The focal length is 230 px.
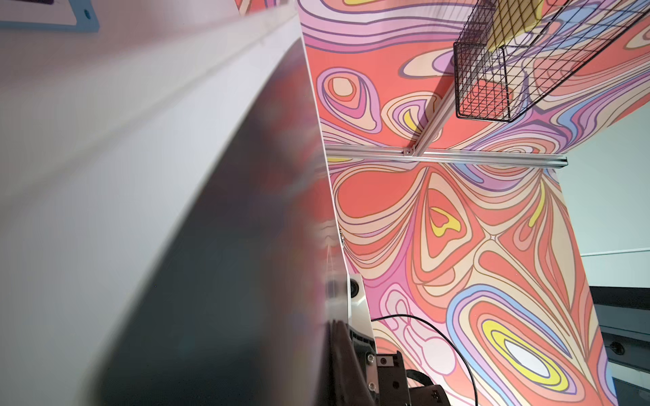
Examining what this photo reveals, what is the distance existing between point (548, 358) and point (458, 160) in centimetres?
57.4

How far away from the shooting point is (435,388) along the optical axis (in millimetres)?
189

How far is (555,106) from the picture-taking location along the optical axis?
23.27 inches

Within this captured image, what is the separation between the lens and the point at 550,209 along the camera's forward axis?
0.730m

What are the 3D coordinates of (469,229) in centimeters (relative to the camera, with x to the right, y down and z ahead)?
(45.5, 8.8, 71.7)

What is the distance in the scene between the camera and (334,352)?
0.072 metres

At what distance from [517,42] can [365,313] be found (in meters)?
0.561

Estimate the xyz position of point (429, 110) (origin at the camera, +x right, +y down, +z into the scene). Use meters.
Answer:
(0.299, -0.240, 0.652)

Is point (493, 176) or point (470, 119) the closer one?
point (470, 119)

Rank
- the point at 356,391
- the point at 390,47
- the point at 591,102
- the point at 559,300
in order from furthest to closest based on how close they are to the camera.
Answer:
the point at 559,300, the point at 591,102, the point at 390,47, the point at 356,391

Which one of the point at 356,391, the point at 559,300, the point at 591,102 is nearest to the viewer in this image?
the point at 356,391

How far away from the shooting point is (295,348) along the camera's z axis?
6.2 centimetres

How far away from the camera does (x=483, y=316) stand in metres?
0.647

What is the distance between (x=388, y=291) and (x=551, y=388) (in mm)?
465

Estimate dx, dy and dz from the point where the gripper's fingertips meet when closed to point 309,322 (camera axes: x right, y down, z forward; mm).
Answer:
(-5, -15, -26)

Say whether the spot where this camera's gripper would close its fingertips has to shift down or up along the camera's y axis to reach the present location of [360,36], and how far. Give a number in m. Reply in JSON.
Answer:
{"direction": "up", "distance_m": 0.361}

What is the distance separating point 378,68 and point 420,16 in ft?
0.402

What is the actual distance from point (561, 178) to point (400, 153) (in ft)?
1.801

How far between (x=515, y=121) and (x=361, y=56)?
0.496m

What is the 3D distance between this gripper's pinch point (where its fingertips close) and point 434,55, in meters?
0.579

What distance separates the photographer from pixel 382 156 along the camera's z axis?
795mm

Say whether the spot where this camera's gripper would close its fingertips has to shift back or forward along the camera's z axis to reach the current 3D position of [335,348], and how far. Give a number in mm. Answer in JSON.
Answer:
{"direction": "back", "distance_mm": 22}

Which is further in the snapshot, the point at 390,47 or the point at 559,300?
the point at 559,300

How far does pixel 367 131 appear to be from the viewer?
0.750 metres

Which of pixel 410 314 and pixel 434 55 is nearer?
pixel 434 55

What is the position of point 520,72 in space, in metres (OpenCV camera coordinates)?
(0.429, -0.263, 0.499)

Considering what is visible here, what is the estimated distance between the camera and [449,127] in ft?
2.258
